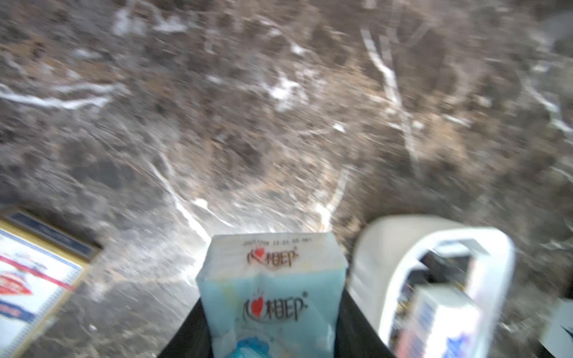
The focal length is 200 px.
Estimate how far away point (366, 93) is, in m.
0.197
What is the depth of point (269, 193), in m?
0.186
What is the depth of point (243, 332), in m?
0.066
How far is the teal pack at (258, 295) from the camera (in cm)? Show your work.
True size: about 4.6 cm
Opposite edges: (200, 295), (340, 295)
Size in the image = 340 - 200 = 140 px
Depth = focal length * true size / size in the image = 200 * 4.6 / 140 = 6.6 cm
